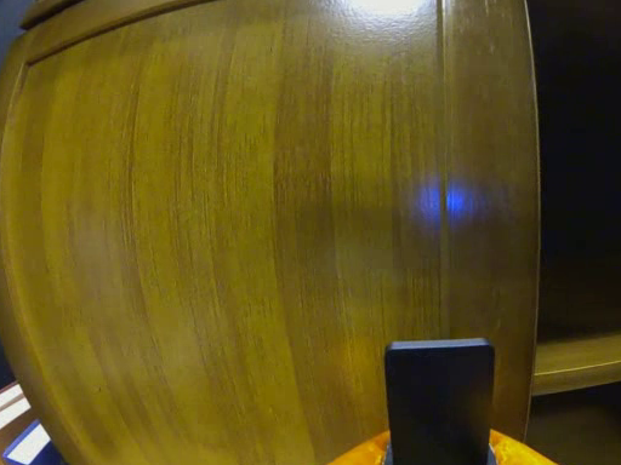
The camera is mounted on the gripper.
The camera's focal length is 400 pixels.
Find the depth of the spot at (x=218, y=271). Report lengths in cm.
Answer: ~13.8 centimeters
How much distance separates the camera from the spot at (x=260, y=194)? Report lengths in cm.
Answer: ~13.1 centimeters
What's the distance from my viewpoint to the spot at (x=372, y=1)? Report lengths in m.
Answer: ~0.115 meters
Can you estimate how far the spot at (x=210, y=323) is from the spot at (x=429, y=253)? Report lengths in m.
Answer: ~0.087 meters
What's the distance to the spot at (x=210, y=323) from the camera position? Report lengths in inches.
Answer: ~5.6 inches
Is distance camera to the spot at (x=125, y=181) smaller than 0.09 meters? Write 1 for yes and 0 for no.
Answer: 0
